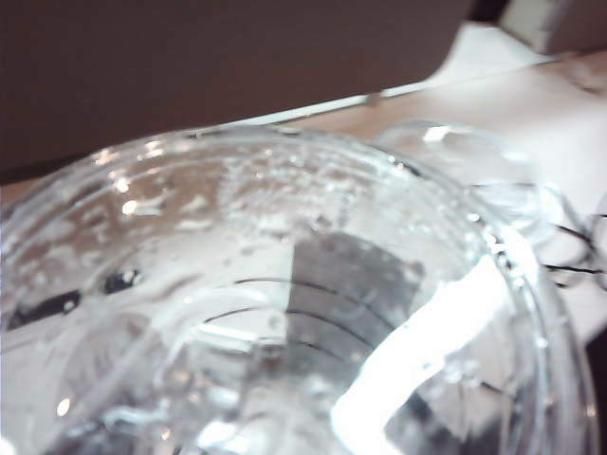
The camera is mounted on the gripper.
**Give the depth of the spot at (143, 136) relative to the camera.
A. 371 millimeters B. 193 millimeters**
A

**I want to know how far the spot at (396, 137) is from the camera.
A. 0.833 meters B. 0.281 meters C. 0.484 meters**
C

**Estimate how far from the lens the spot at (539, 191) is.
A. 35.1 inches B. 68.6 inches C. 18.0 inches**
C

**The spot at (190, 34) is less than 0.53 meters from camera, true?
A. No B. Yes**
B

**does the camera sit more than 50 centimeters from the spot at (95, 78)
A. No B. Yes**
A

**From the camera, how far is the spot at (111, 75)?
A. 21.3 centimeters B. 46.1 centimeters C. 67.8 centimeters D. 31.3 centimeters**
D

